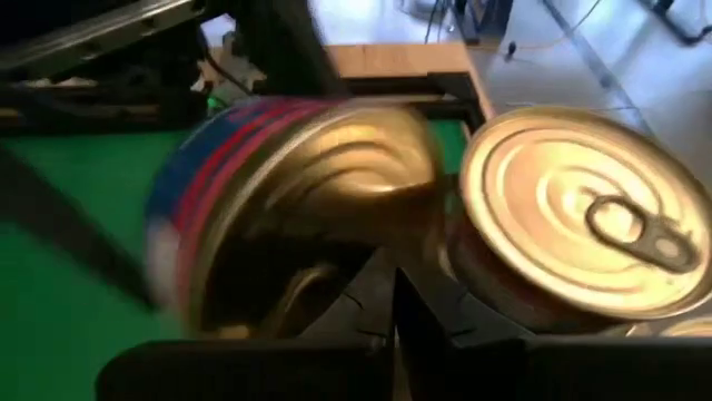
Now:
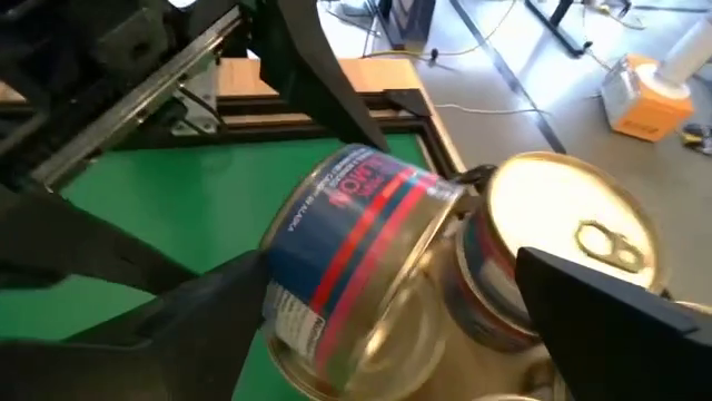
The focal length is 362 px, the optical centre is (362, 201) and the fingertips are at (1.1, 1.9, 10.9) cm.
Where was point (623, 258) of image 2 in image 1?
[663, 251]
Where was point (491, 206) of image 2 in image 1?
[466, 171]
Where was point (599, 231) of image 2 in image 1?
[627, 209]
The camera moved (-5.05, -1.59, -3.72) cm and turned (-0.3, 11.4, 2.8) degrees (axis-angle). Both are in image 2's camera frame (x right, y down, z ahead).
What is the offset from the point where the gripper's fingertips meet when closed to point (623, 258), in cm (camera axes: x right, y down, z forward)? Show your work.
In image 1: (663, 251)
Lens distortion: small
Without the rotation = (663, 251) rotated by (0.3, -11.4, -2.8) degrees = (559, 232)
Disparity in x = 559 - 623 = -64 px
Pixels from centre = 559 - 362 = 197 px
Depth = (focal length * move right - pixels from centre * move ahead) / disparity = (362 * (-5.05) - 197 * (-3.72)) / (-64) = (-1828.1 - (-732.84)) / (-64) = -1095.26 / (-64) = 17.1 cm
Right of the camera ≈ 12.5 cm
Down from the camera ≈ 2.7 cm
Offset = (right, down, depth) - fingertips = (12.5, 2.7, 17.1) - (1.1, 1.9, 10.9) = (11.4, 0.8, 6.2) cm
Would closing now pinch that exact spot? no
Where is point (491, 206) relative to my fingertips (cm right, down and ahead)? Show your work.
In image 1: (466, 171)
Lens distortion: small
Without the rotation = (466, 171) rotated by (0.3, -11.4, -2.8) degrees = (390, 167)
Disparity in x = 390 - 491 = -101 px
Pixels from centre = 390 - 362 = 28 px
Depth = (focal length * move right - pixels from centre * move ahead) / disparity = (362 * (-5.05) - 28 * (-3.72)) / (-101) = (-1828.1 - (-104.16)) / (-101) = -1723.94 / (-101) = 17.1 cm
Right of the camera = (x - centre x) * depth / focal length = (491 - 362) * 17.1 / 362 = 6.1 cm
Down from the camera = (y - centre y) * depth / focal length = (206 - 201) * 17.1 / 362 = 0.2 cm
Offset = (right, down, depth) - fingertips = (6.1, 0.2, 17.1) - (1.1, 1.9, 10.9) = (5.0, -1.7, 6.2) cm
Would closing now pinch that exact spot? no
